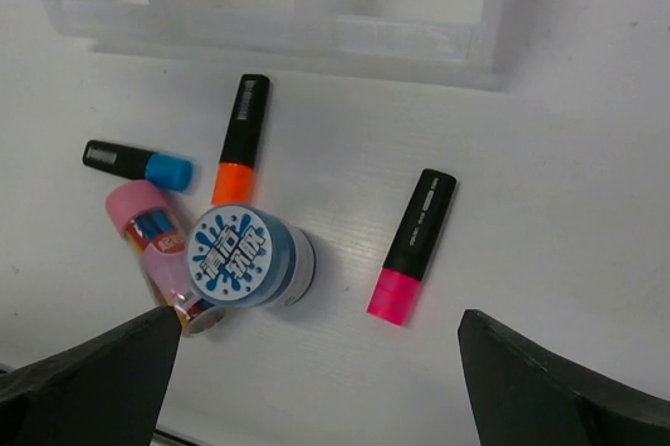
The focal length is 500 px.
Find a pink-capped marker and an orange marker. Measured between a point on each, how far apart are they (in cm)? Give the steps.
Pink-capped marker: at (392, 303), depth ≈ 32.2 cm
Orange marker: at (239, 156), depth ≈ 36.6 cm
Gap across the image ≈ 15.1 cm
Depth gap = 36.6 - 32.2 = 4.4 cm
Distance = √(gap across the image² + depth gap²) = √(15.1² + 4.4²) = 15.7 cm
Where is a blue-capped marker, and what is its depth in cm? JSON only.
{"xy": [121, 160], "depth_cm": 39.9}
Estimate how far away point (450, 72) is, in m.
0.326
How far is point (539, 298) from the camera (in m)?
0.308
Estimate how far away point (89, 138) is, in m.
0.429
